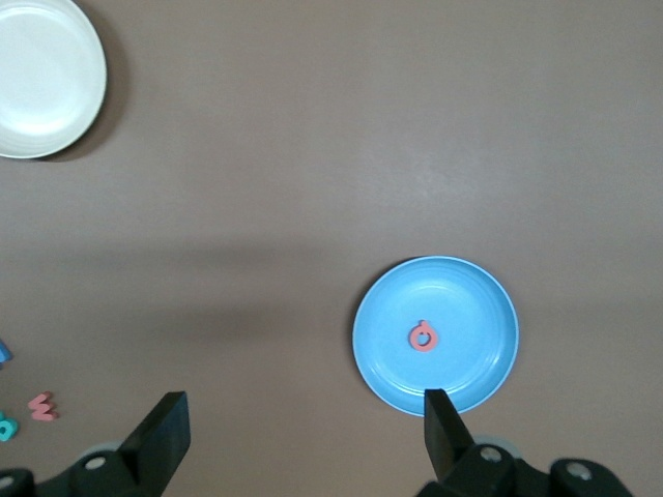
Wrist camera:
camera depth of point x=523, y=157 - 0.48 meters
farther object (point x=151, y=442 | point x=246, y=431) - Point x=246, y=431
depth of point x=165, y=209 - 0.49 meters
